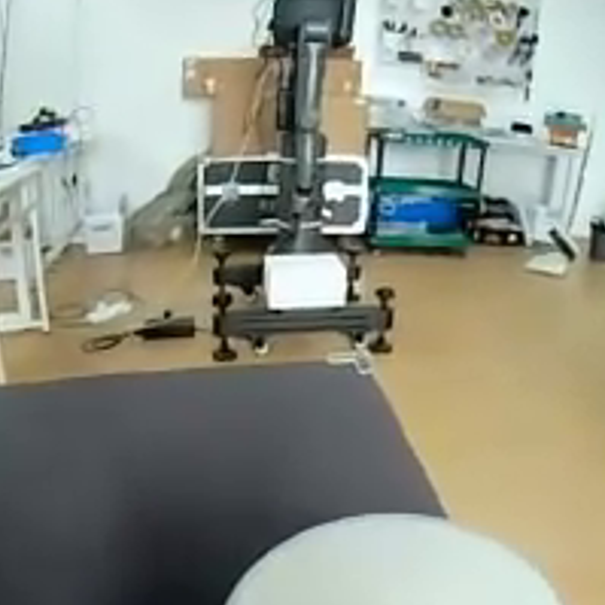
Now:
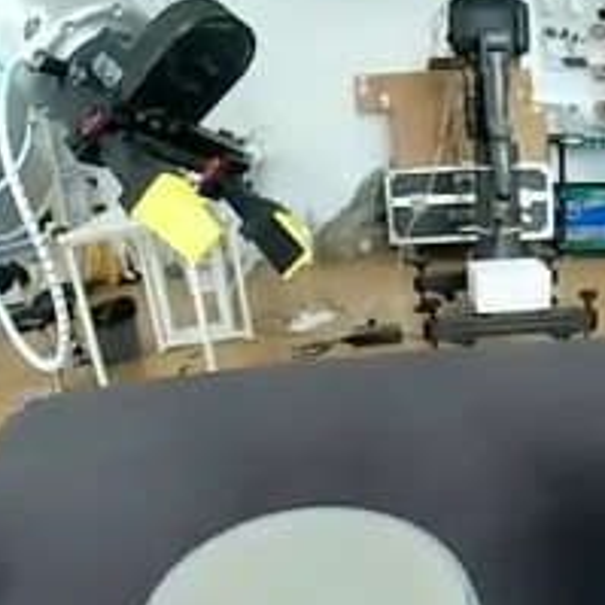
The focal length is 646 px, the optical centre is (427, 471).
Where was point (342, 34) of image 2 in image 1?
[183, 14]
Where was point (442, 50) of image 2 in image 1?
[264, 37]
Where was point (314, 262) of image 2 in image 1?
[122, 249]
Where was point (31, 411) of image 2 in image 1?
out of view
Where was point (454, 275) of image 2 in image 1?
[253, 268]
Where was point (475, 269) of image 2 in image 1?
[271, 263]
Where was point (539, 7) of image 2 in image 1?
[382, 0]
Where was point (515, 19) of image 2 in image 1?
[340, 10]
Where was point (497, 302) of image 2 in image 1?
[290, 298]
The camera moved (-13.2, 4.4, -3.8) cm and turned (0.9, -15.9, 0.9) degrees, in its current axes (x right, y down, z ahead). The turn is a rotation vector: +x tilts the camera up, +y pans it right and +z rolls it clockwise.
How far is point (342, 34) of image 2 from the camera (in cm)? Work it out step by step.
In image 1: (183, 14)
Lens distortion: too large to triangulate
Estimated depth ≈ 318.8 cm
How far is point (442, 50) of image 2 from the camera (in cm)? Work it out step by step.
In image 1: (264, 37)
Lens distortion: too large to triangulate
Estimated depth ≈ 329.1 cm
